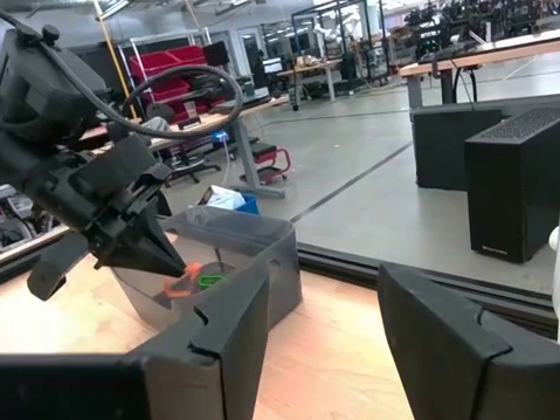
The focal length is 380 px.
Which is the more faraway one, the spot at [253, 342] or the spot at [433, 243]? the spot at [433, 243]
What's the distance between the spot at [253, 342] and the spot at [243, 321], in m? 0.01 meters
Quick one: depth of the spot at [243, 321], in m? 0.07 meters
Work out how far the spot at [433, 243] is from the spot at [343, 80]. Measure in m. 4.08 meters
